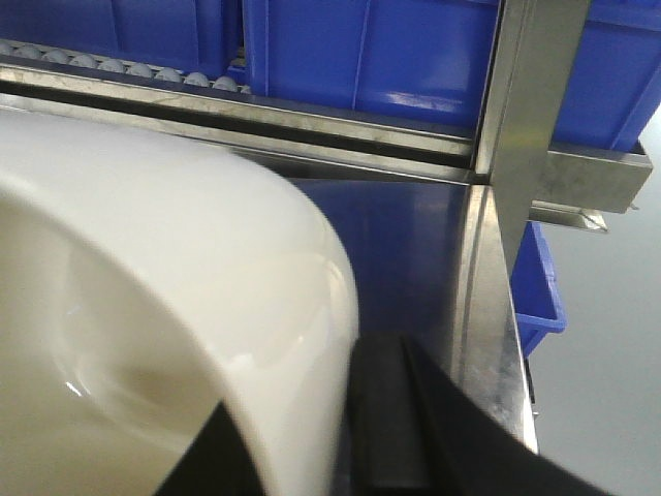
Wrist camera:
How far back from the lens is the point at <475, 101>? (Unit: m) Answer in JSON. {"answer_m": 0.543}
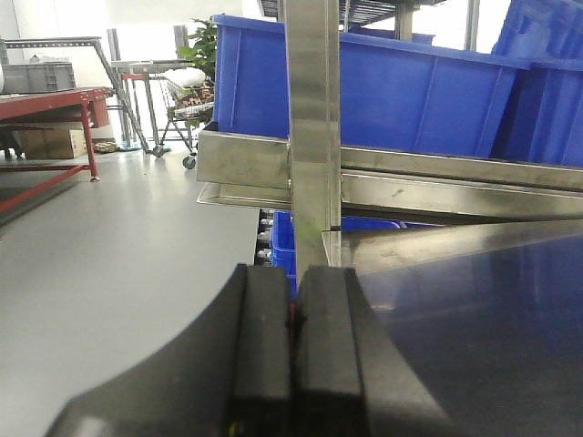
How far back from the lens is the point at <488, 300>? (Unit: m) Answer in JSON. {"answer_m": 0.396}
